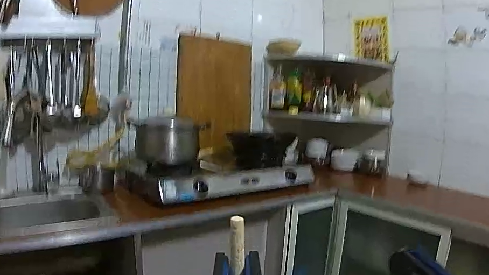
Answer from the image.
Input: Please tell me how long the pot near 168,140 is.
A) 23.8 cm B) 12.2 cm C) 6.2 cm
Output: A
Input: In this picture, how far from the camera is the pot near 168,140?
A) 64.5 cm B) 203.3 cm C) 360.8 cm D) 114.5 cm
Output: D
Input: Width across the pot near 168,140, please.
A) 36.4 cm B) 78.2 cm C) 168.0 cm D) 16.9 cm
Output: D
